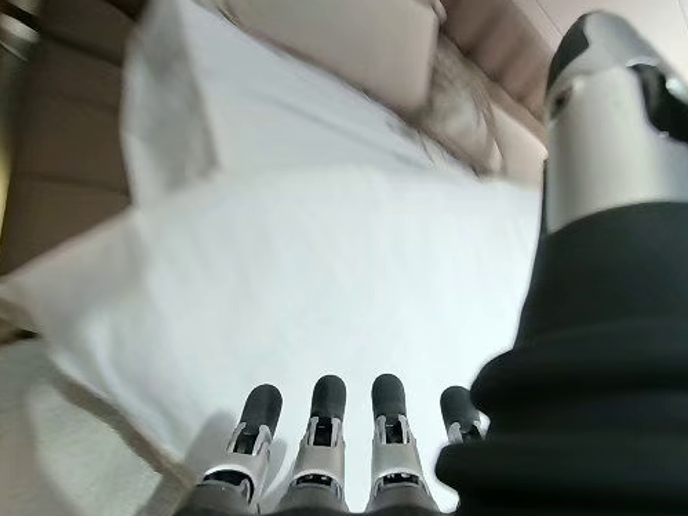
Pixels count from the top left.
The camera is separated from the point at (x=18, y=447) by 36 cm.
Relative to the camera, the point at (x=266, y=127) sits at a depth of 71 cm.
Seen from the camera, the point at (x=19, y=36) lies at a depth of 92 cm.
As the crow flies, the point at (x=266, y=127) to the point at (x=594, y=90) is 67 cm.
